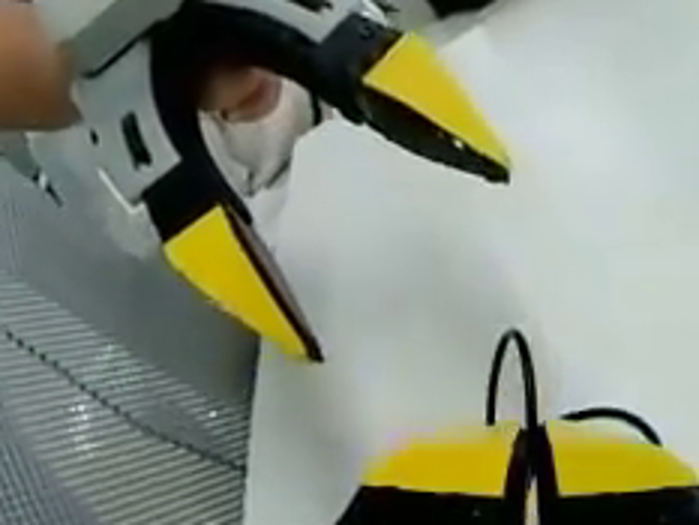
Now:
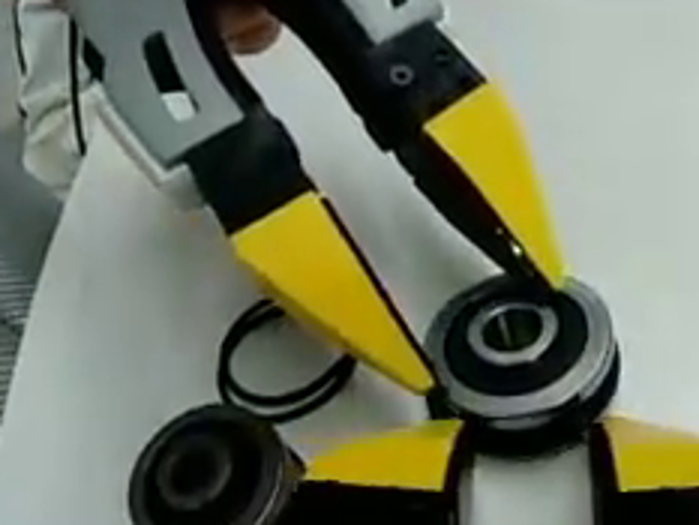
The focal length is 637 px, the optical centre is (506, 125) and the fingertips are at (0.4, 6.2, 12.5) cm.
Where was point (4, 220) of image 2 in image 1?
[186, 348]
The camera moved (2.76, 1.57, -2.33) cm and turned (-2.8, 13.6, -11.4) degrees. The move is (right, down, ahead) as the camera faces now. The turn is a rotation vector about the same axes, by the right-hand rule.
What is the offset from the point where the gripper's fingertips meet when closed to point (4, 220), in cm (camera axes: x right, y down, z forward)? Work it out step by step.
Match in image 1: (186, 348)
Lens distortion: too large to triangulate
Depth ≈ 23.1 cm
Right of the camera ≈ -23.9 cm
Down from the camera ≈ 4.5 cm
From the fingertips = (right, down, depth) − fingertips = (-23.9, 4.5, 23.1) − (0.4, 6.2, 12.5) = (-24.3, -1.7, 10.6) cm
Is that point where the fingertips would close? no
